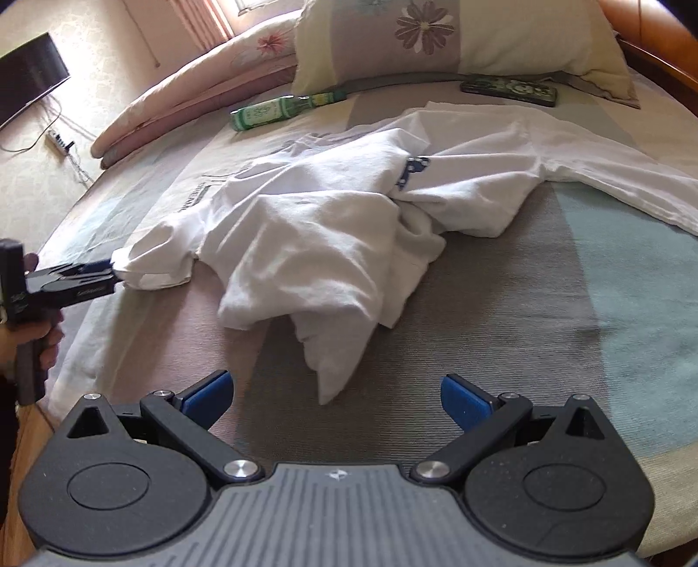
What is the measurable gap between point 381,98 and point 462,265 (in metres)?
0.400

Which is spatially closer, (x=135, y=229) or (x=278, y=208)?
(x=278, y=208)

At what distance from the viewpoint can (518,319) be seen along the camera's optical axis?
7.32 inches

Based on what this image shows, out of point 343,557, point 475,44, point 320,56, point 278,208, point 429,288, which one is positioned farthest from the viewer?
point 320,56

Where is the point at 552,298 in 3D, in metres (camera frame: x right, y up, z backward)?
(0.144, 0.001, -0.185)

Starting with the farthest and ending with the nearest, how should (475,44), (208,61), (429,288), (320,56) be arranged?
(208,61)
(320,56)
(475,44)
(429,288)

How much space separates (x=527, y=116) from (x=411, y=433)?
1.316ft

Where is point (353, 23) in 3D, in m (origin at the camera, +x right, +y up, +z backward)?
(0.029, 0.501, -0.428)

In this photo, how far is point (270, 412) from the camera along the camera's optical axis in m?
0.203

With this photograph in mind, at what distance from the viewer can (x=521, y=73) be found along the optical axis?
1.275 feet

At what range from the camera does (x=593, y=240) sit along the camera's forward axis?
0.194 m

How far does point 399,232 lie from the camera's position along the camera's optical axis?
0.746 ft

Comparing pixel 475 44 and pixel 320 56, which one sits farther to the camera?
pixel 320 56

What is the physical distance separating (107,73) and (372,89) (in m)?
2.249

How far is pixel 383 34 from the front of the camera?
42.5 cm

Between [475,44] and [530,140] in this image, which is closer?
[530,140]

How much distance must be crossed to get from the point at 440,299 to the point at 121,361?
315 millimetres

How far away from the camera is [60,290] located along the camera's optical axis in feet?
0.788

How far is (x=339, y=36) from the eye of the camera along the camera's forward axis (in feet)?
1.484

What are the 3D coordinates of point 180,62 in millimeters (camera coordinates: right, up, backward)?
(-1302, 1974, -1917)

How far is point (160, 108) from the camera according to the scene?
86.2 centimetres

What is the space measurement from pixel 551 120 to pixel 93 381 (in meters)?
0.635

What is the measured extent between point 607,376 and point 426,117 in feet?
1.031
